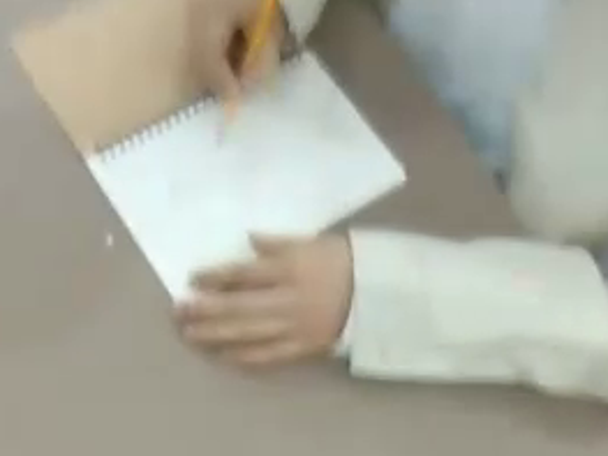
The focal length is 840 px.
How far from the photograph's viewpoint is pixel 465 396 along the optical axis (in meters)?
0.596

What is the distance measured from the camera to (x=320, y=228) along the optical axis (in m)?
0.633

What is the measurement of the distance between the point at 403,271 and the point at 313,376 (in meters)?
0.098

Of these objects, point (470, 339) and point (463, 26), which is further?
point (463, 26)

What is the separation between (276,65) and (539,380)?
32.4cm

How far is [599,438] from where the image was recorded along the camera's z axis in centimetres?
59.8

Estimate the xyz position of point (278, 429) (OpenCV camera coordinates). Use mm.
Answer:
(-17, 138, 566)

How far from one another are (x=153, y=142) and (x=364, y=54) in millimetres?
196

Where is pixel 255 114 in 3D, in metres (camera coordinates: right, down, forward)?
(-0.038, -0.091, 0.666)

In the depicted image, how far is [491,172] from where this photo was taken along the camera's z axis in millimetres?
724

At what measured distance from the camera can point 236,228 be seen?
0.623 metres

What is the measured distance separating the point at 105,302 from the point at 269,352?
12.3cm

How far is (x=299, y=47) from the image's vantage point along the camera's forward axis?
0.688 meters

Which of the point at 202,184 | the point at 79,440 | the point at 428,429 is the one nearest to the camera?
the point at 79,440

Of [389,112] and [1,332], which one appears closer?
[1,332]

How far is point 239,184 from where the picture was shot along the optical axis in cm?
63.9

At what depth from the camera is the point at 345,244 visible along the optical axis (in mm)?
583

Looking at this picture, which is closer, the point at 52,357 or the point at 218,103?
the point at 52,357

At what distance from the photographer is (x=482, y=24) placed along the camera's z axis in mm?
665

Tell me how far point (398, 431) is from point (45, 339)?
0.847 ft

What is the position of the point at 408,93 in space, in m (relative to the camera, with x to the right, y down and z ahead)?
(0.087, -0.113, 0.698)

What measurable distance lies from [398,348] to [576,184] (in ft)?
0.647

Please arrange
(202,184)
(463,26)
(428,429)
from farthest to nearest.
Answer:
(463,26) → (202,184) → (428,429)
